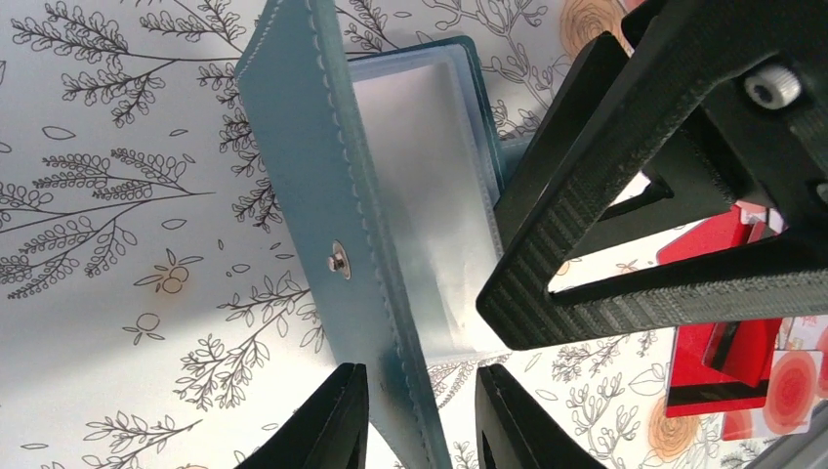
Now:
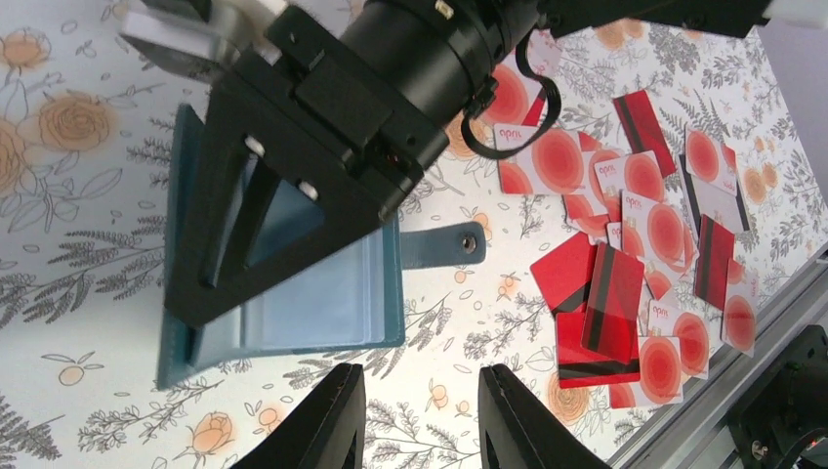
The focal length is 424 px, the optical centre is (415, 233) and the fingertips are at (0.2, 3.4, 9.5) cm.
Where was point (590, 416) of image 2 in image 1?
[694, 450]
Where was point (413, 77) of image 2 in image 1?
out of view
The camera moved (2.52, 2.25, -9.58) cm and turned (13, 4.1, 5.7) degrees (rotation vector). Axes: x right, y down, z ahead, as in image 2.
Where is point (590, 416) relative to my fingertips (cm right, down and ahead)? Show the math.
Same point in image 1: (694, 450)
Lens distortion: small
Without the rotation = (694, 450) rotated by (-13, -4.1, -5.7) degrees = (716, 542)
Shift in x = 716 - 590 = 126 px
Pixels from centre = 716 - 415 = 301 px
Depth = (focal length · move right - pixels from centre · move ahead) / shift = (424 · 2.52 - 301 · (-9.58)) / 126 = (1068.48 - (-2883.58)) / 126 = 3952.06 / 126 = 31.4 cm
Right of the camera ≈ 13.0 cm
Down from the camera ≈ 13.7 cm
Offset = (right, down, depth) - fingertips = (13.0, 13.7, 31.4) - (0.2, 3.4, 9.5) = (12.8, 10.3, 21.9) cm
Is that point where the fingertips would close? no
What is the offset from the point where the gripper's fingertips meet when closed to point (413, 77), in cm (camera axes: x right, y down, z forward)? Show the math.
Same point in image 1: out of view, so can't triangulate
Estimated depth ≈ 14.8 cm
Right of the camera = (x - centre x) · depth / focal length = (413 - 415) · 14.8 / 424 = -0.1 cm
Down from the camera = (y - centre y) · depth / focal length = (77 - 233) · 14.8 / 424 = -5.4 cm
Offset = (right, down, depth) - fingertips = (-0.1, -5.4, 14.8) - (0.2, 3.4, 9.5) = (-0.3, -8.8, 5.3) cm
Is that point where the fingertips would close? no
